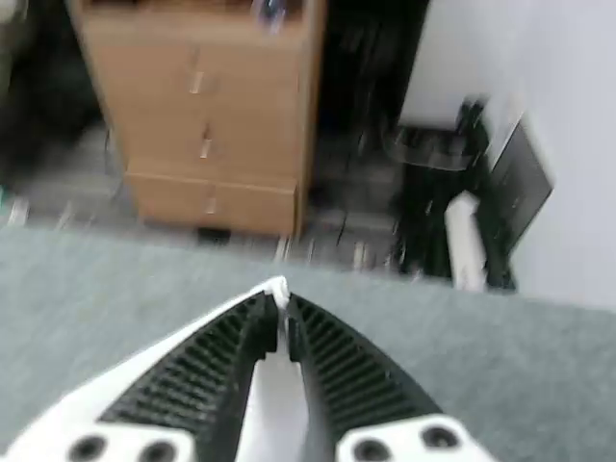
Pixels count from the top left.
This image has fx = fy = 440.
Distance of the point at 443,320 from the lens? The point at 443,320 sits 0.360 m from the camera.
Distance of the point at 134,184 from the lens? The point at 134,184 sits 1.116 m from the camera.
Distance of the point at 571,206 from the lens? The point at 571,206 sits 0.788 m from the camera.
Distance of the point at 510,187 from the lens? The point at 510,187 sits 1.011 m from the camera.
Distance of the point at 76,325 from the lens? The point at 76,325 sits 0.357 m from the camera.
